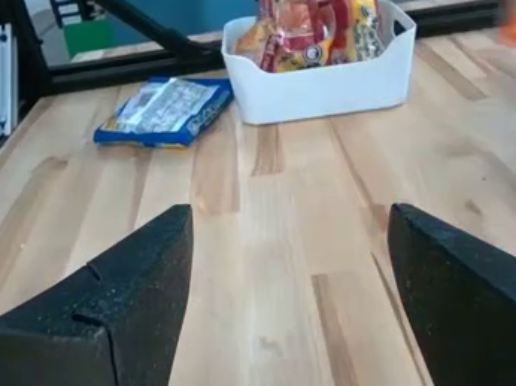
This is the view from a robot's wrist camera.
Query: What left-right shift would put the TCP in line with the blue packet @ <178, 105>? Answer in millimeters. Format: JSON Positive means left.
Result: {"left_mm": 97}
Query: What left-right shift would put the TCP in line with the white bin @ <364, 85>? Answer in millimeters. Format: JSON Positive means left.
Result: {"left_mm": -96}
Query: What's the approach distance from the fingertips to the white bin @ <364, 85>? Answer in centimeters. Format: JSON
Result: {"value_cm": 37.9}
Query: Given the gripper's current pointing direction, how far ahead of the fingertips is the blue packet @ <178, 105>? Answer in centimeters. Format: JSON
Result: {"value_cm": 41.9}
